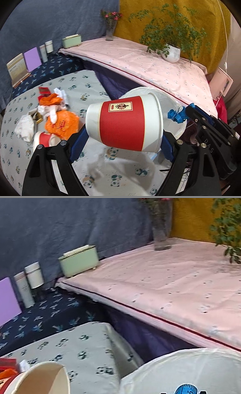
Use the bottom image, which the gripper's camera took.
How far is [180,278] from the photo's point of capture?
0.640m

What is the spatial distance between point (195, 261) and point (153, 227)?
47.5 cm

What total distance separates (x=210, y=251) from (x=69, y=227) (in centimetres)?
74.2

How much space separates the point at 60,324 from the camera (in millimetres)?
870

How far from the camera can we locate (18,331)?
2.753 ft

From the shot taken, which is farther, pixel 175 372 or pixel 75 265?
pixel 75 265

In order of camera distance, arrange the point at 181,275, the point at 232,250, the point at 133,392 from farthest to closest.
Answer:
1. the point at 181,275
2. the point at 232,250
3. the point at 133,392

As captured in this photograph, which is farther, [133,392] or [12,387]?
[133,392]

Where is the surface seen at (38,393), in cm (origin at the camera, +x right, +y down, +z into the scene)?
(-6.3, 6.4, 13.8)

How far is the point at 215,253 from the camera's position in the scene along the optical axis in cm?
87.2

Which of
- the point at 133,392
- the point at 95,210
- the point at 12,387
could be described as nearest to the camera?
the point at 12,387

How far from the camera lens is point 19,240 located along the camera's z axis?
1.028 metres

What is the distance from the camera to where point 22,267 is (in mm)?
1084

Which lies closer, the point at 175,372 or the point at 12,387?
the point at 12,387

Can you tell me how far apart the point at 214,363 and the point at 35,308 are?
0.922 meters

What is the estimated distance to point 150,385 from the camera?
0.329 metres

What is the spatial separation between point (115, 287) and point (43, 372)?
0.533 m

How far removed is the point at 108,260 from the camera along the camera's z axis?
1.160m

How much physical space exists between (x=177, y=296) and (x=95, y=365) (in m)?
0.250

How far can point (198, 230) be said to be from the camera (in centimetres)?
112.2

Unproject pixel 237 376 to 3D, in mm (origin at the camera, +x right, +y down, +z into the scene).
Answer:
(195, 132, 303)

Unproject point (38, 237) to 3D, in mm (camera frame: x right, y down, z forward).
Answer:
(-455, -326, 1069)

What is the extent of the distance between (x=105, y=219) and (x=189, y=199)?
46.6 centimetres
